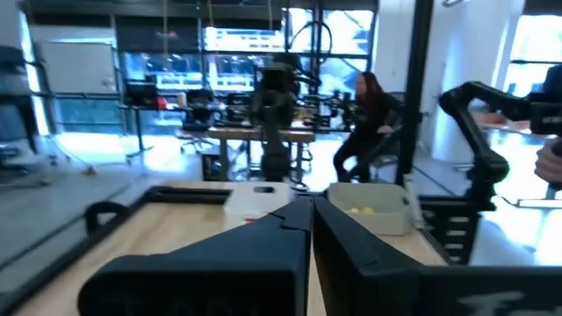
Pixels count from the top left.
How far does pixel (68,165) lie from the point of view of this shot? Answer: 365.7 centimeters.
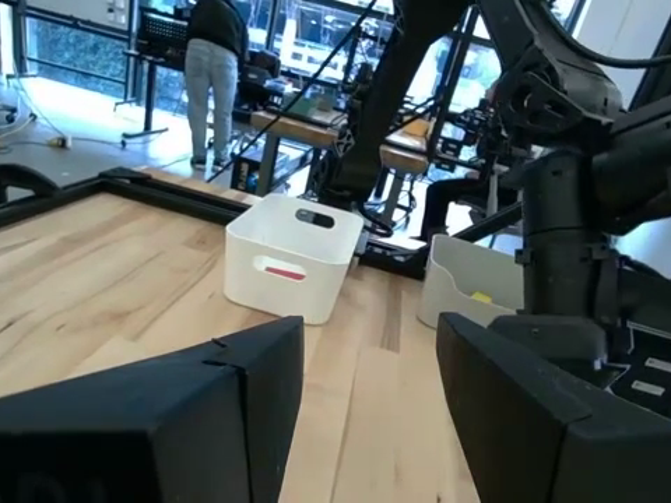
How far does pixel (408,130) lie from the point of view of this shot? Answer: 243.5 centimeters.
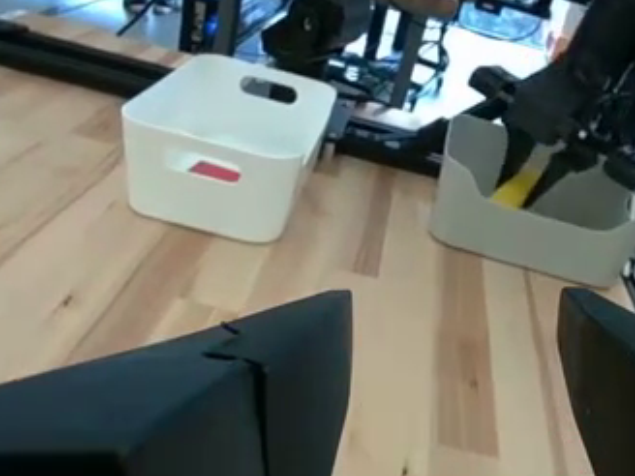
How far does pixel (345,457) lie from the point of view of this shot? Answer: 35.7 centimeters.
